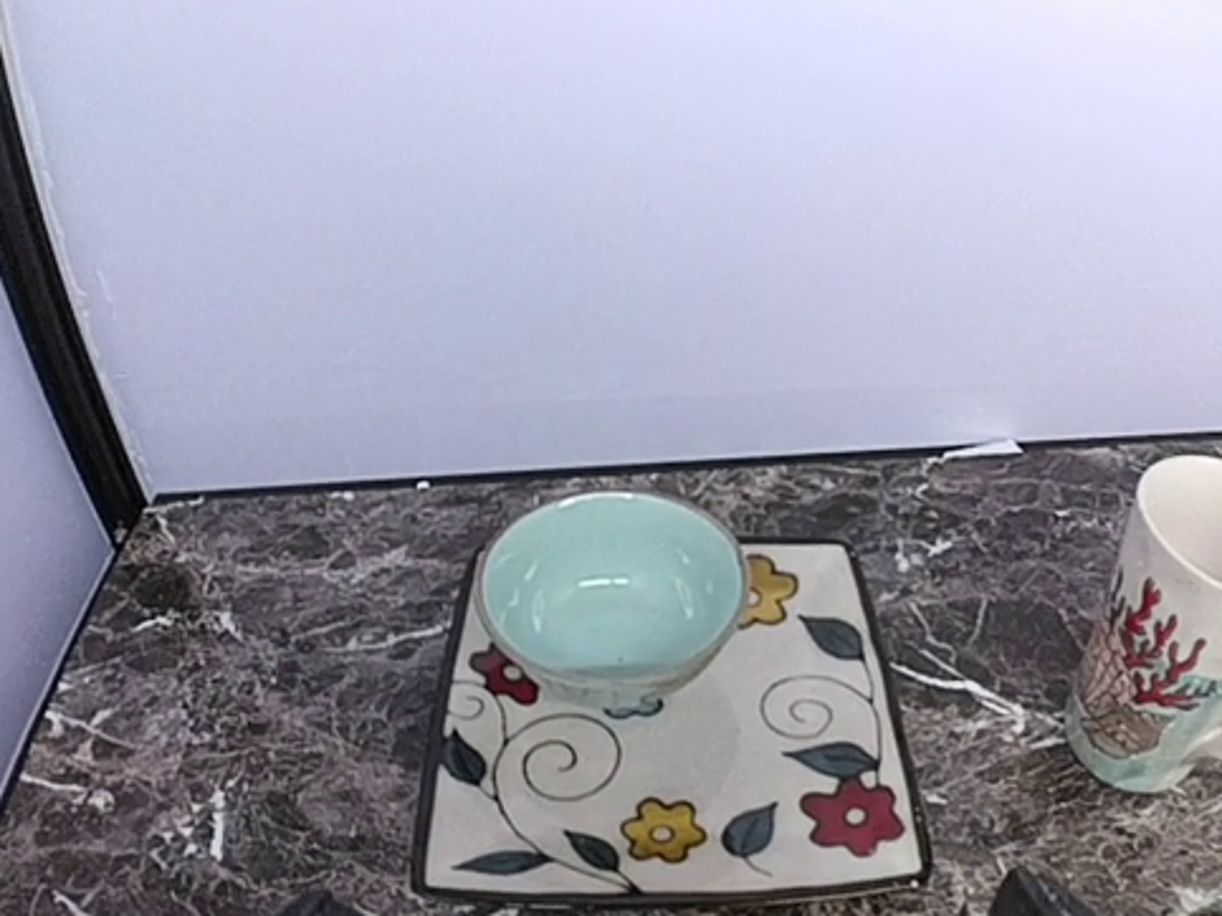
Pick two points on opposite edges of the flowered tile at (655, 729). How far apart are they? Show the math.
Real size ≈ 20.7 cm
Opposite edges: (434, 746), (894, 711)
Size in the image = sqrt((894 - 434)^2 + (746 - 711)^2) = 461 px
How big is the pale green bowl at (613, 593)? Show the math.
Real size ≈ 11.5 cm
Opposite edges: (476, 599), (745, 599)
Size in the image = 745 - 476 = 269 px
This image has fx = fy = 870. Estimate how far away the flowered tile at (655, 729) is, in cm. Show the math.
Distance = focal length * real size / size in the image = 870 * 20.7 / 461 = 39.1 cm
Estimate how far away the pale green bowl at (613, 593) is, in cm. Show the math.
Distance = focal length * real size / size in the image = 870 * 11.5 / 269 = 37.2 cm
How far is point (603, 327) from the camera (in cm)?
52.8
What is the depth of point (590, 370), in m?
0.54
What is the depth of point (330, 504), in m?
0.53
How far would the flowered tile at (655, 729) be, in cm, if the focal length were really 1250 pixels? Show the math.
Distance = focal length * real size / size in the image = 1250 * 20.7 / 461 = 56.1 cm
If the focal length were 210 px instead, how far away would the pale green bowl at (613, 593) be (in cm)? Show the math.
Distance = focal length * real size / size in the image = 210 * 11.5 / 269 = 9.0 cm
